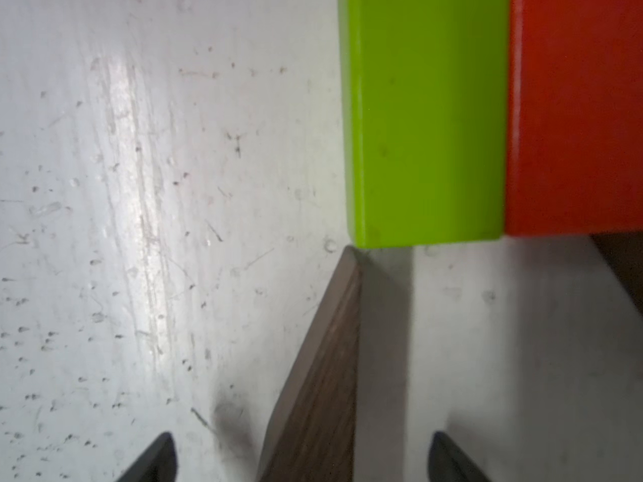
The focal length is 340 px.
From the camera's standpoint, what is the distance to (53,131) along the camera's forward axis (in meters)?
0.096

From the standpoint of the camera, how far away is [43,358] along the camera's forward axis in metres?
0.104

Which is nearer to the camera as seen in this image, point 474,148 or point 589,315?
point 474,148

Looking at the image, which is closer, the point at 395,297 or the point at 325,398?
the point at 325,398

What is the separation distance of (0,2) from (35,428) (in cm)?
12.2

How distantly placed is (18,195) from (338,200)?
96 mm

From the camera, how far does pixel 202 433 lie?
10.7 cm

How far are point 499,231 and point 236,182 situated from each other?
0.223ft

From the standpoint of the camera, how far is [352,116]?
0.226 feet

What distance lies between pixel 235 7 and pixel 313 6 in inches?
0.83

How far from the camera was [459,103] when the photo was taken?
0.068 m

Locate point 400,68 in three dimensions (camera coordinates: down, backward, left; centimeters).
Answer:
(-3.0, -6.7, -1.5)

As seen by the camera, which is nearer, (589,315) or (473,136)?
(473,136)

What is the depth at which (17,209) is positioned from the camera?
0.099 metres

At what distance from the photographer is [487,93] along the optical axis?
0.068 m

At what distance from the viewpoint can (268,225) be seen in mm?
100

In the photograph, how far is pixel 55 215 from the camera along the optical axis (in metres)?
0.099

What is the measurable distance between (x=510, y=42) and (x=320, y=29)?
0.158 ft

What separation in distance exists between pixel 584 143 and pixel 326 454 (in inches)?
3.27

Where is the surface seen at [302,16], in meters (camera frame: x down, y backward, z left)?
(-0.056, -0.094, 0.005)

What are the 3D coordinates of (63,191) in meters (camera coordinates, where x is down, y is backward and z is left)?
(-0.014, -0.098, 0.077)
